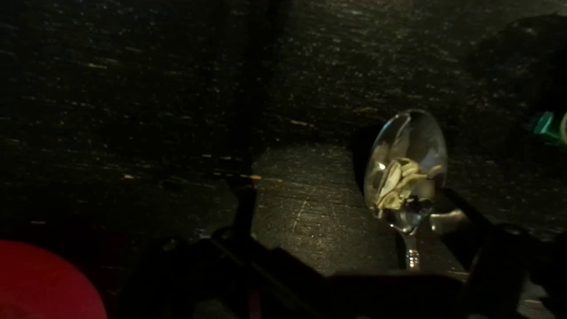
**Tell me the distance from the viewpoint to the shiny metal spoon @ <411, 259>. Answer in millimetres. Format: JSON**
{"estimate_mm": 184}

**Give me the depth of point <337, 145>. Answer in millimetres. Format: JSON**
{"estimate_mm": 167}

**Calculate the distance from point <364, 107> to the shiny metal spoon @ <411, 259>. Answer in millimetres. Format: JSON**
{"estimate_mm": 91}

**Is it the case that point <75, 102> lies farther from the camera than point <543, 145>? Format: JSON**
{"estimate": false}

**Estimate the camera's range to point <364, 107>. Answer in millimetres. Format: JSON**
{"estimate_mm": 163}

